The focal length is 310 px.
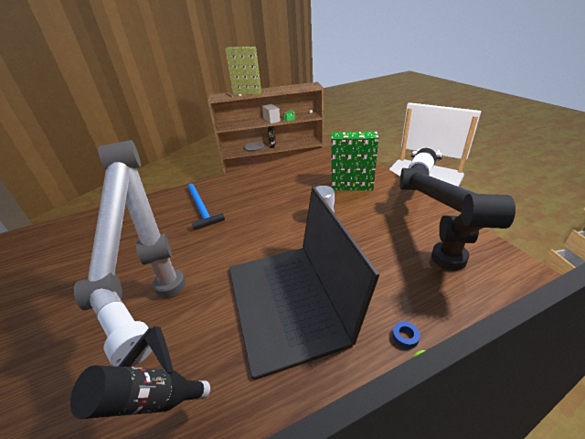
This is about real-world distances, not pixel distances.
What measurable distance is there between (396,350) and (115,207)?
67.4 centimetres

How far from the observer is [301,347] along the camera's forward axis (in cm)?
68.7

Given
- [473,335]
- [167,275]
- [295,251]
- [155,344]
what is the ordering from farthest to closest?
[295,251] → [167,275] → [155,344] → [473,335]

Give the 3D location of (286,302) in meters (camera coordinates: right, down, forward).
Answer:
(-0.015, 0.208, 0.788)

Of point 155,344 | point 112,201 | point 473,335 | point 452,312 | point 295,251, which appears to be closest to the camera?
point 473,335

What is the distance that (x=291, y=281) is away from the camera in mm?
844

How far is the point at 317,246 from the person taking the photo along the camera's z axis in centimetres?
83.1

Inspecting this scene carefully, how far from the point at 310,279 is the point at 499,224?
1.482ft

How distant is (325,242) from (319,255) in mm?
61

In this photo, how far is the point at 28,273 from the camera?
0.960m

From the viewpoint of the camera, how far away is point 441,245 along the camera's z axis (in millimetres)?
883

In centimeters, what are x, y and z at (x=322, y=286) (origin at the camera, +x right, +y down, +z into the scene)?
(7.8, 17.6, 82.2)

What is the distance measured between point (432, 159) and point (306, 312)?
0.695m

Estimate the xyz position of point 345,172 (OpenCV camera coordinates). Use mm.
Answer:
(199, -175, 1167)

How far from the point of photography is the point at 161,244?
0.764 m

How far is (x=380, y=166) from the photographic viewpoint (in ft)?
4.427

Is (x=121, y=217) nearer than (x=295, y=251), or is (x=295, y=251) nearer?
(x=121, y=217)

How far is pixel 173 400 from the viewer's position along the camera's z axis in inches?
18.99

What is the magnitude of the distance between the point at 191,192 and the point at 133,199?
0.534 meters

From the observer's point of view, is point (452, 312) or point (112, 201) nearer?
point (112, 201)

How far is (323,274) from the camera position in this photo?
81.1 cm

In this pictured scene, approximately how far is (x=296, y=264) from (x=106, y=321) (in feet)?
1.573

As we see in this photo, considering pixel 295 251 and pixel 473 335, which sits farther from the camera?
pixel 295 251
